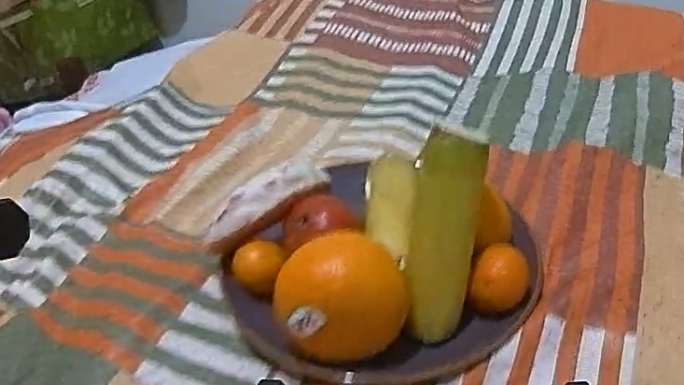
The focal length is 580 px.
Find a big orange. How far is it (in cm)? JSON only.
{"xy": [341, 300], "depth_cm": 26.4}
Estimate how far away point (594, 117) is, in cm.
46.1
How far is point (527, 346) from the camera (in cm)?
30.6
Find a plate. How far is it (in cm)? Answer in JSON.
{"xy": [408, 363], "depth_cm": 29.5}
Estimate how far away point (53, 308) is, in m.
0.341
